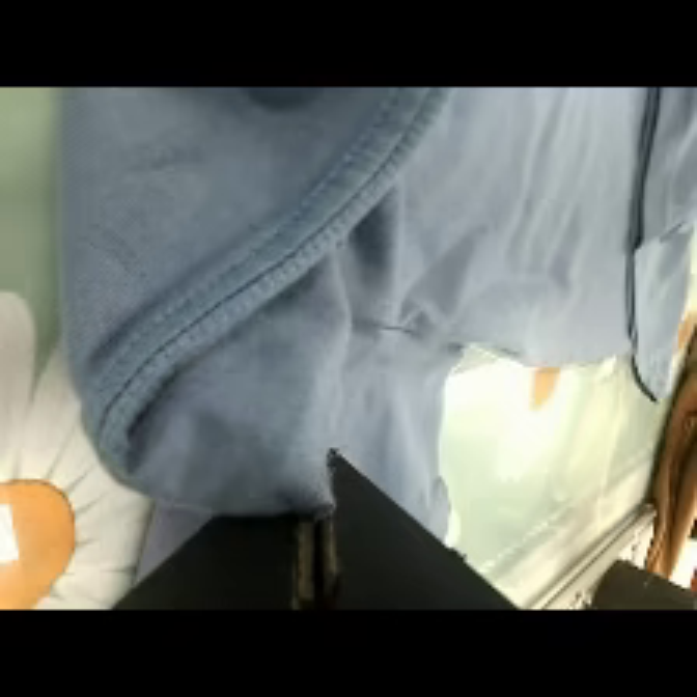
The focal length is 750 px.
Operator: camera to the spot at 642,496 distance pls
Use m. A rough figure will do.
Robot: Roughly 0.74 m from the viewpoint.
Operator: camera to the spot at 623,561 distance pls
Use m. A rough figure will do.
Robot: Roughly 0.67 m from the viewpoint.
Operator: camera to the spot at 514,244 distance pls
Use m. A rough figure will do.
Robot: Roughly 0.32 m from the viewpoint.
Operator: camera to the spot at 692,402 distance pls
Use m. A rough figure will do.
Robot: Roughly 0.74 m from the viewpoint.
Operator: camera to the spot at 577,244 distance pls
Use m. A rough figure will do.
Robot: Roughly 0.38 m from the viewpoint.
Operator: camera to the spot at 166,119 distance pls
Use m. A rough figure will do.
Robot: Roughly 0.16 m from the viewpoint.
